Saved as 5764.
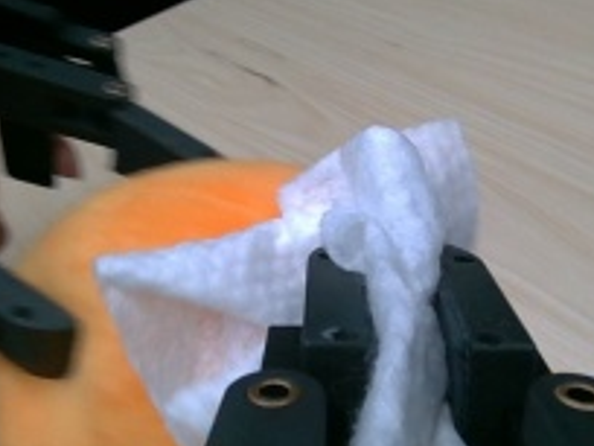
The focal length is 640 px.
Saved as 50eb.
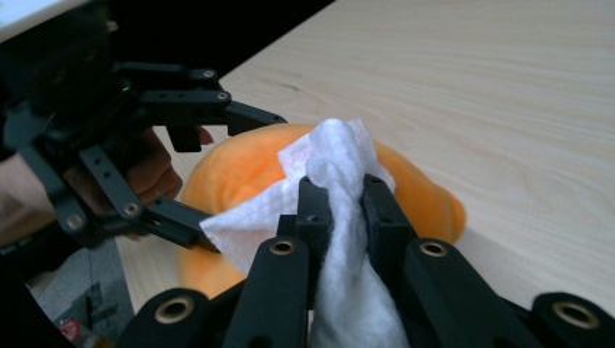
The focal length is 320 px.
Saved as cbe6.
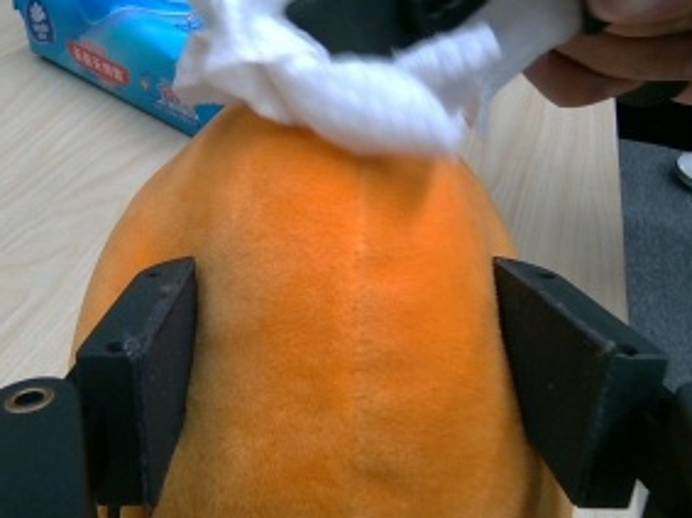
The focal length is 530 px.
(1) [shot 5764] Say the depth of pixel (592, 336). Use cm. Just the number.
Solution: 22.0
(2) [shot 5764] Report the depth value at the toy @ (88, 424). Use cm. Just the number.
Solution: 11.0
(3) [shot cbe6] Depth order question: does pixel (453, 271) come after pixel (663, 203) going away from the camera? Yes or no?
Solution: No.
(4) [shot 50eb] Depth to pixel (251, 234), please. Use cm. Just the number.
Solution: 10.7
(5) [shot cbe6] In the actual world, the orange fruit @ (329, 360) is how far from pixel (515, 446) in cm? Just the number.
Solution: 3.2
